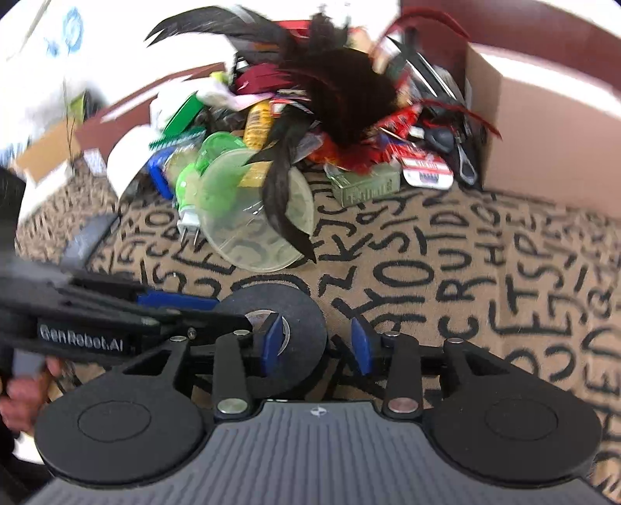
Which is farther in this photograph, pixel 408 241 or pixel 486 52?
pixel 486 52

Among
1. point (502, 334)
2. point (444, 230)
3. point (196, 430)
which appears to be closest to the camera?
point (196, 430)

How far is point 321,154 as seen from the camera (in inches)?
10.68

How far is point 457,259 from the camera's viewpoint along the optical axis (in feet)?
0.640

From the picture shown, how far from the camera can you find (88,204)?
13.74 inches

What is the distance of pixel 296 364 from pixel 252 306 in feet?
0.159

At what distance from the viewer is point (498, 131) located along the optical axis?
7.95 inches

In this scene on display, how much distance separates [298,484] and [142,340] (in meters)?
0.092

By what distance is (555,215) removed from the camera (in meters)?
0.212

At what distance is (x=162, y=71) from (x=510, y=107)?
0.803m

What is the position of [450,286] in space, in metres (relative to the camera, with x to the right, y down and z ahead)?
(0.088, 0.023, 0.179)

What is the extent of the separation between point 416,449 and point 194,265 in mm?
218

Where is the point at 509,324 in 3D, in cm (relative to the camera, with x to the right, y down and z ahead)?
(11.9, 4.5, 14.9)

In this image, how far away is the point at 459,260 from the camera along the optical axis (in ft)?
0.636

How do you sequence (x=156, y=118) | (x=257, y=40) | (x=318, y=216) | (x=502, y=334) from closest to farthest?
(x=502, y=334) → (x=257, y=40) → (x=318, y=216) → (x=156, y=118)

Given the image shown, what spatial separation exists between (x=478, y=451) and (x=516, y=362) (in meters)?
0.131

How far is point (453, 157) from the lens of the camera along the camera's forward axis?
10.46 inches

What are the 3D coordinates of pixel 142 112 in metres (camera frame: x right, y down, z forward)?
(-0.261, -0.208, 0.340)

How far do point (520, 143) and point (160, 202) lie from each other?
37.9 cm

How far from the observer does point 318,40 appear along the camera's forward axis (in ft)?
0.547

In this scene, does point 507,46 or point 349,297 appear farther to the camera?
point 507,46

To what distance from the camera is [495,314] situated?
15.6cm
